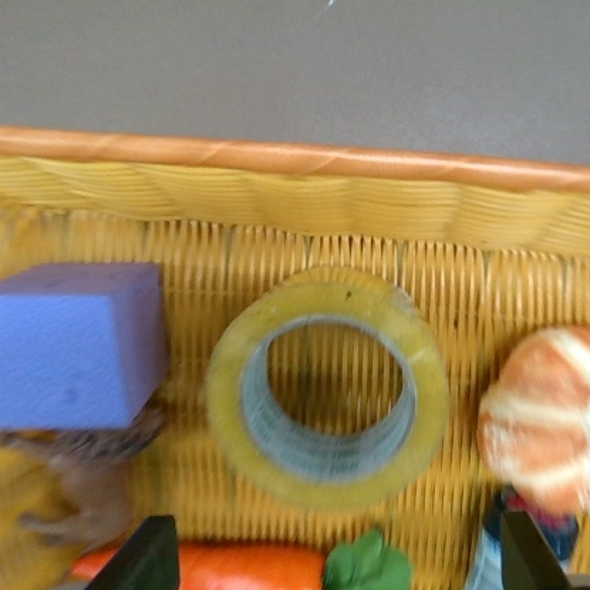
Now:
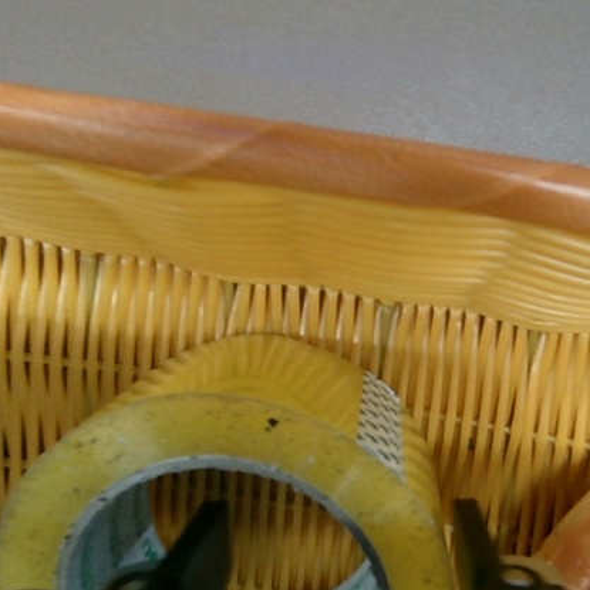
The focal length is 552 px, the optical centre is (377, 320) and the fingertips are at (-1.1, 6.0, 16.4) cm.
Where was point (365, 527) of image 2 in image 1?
[398, 348]
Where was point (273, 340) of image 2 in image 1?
[336, 267]
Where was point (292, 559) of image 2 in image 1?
[352, 408]
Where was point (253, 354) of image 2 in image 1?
[329, 272]
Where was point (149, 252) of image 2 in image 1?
[264, 221]
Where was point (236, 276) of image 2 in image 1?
[312, 232]
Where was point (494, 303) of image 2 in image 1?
[459, 234]
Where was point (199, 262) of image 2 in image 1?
[293, 224]
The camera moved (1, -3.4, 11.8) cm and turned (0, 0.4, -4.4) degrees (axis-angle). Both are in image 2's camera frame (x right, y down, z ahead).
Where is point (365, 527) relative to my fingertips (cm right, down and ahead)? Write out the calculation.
Match in image 1: (398, 348)
Lens distortion: small
With the camera's turn undone = (398, 348) rotated by (0, -0.4, 4.4) degrees = (392, 349)
Disparity in y = 349 - 527 = -178 px
Pixels from centre = 349 - 320 = 29 px
Depth = (focal length · move down - pixels from centre · move ahead) / disparity = (552 · (-3.4) - 29 · 11.8) / (-178) = (-1876.8 - 342.2) / (-178) = -2219 / (-178) = 12.5 cm
Right of the camera = (x - centre x) · depth / focal length = (365 - 377) · 12.5 / 552 = -0.3 cm
Down from the camera = (y - centre y) · depth / focal length = (527 - 320) · 12.5 / 552 = 4.7 cm
From the fingertips = (right, down, depth) - fingertips = (-0.3, 4.7, 12.5) - (-1.1, 6.0, 16.4) = (0.8, -1.3, -3.9) cm
Between the fingers? maybe
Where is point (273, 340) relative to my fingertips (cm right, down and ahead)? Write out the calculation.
Match in image 1: (336, 267)
Lens distortion: small
With the camera's turn undone = (336, 267) rotated by (0, -0.4, 4.4) degrees = (336, 264)
Disparity in y = 264 - 340 = -76 px
Pixels from centre = 264 - 320 = -56 px
Depth = (focal length · move down - pixels from centre · move ahead) / disparity = (552 · (-3.4) - (-56) · 11.8) / (-76) = (-1876.8 - (-660.8)) / (-76) = -1216 / (-76) = 16.0 cm
Right of the camera = (x - centre x) · depth / focal length = (273 - 377) · 16.0 / 552 = -3.0 cm
Down from the camera = (y - centre y) · depth / focal length = (340 - 320) · 16.0 / 552 = 0.6 cm
From the fingertips = (right, down, depth) - fingertips = (-3.0, 0.6, 16.0) - (-1.1, 6.0, 16.4) = (-1.9, -5.4, -0.4) cm
Between the fingers? no
